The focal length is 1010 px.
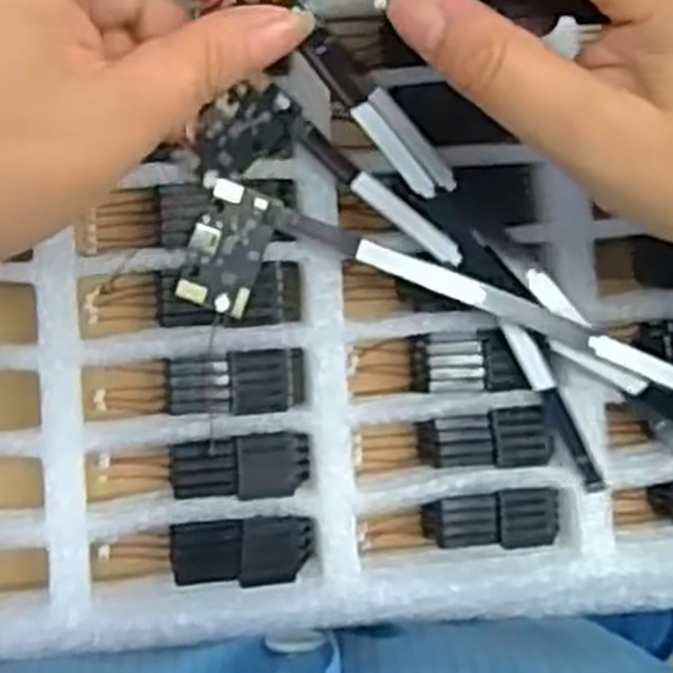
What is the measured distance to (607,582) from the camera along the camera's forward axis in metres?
0.330

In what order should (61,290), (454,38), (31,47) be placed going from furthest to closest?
(61,290)
(454,38)
(31,47)

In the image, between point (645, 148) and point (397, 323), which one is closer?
point (645, 148)

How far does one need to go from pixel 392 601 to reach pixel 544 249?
0.113m

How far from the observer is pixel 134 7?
9.39 inches

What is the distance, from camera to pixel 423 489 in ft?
1.037

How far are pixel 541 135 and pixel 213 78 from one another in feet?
0.241

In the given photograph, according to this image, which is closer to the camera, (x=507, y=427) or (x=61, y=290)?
(x=61, y=290)

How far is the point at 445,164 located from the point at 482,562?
0.394ft

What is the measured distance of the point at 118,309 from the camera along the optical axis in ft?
1.028

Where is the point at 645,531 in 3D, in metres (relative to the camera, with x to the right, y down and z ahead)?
(0.096, 0.059, 0.345)

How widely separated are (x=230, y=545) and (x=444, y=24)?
0.544 feet

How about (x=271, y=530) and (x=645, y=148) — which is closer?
(x=645, y=148)

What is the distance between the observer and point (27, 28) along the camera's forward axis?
19.3 cm

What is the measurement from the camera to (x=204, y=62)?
219mm

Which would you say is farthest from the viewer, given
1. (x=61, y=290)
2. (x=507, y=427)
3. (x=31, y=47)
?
(x=507, y=427)

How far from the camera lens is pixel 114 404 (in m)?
0.317

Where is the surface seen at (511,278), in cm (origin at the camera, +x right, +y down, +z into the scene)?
(5.2, -1.8, 31.1)

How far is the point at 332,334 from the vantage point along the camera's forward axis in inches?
12.03

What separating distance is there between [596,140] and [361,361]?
13.1 centimetres

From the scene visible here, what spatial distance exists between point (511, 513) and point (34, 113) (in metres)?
0.195

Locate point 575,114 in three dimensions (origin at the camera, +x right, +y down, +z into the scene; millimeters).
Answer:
(51, -48, 218)

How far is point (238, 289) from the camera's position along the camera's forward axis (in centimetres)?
29.7
